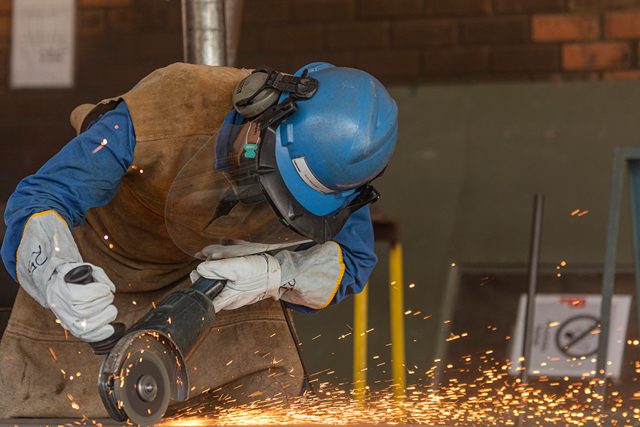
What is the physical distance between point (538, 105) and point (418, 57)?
2.48 ft

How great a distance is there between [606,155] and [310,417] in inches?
162

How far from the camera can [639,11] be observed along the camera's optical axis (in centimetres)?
679

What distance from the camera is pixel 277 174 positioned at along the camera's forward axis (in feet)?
7.82

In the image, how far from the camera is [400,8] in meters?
7.00

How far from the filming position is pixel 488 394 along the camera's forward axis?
7.27m

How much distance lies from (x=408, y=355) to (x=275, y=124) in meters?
4.86

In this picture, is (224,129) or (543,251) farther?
(543,251)

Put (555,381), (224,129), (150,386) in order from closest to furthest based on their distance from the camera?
1. (150,386)
2. (224,129)
3. (555,381)

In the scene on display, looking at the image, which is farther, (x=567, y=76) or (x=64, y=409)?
(x=567, y=76)

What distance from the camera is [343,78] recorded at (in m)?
2.46

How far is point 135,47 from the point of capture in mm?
7363

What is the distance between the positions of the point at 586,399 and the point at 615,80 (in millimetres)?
1820

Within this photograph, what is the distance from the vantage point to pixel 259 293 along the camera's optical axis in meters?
2.75

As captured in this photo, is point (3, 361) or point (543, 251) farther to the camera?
point (543, 251)

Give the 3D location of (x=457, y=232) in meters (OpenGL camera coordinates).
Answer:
(0.81, -0.11, -7.05)

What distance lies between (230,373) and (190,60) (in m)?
1.08

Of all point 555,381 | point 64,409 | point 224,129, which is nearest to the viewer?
point 224,129

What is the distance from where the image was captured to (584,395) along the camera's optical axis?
6.74m

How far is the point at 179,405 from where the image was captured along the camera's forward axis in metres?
3.24

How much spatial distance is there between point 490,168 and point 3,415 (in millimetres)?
4464

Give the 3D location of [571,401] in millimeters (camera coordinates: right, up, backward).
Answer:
(1412, -1053, -6730)

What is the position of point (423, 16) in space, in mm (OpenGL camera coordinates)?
(604, 1146, -6988)
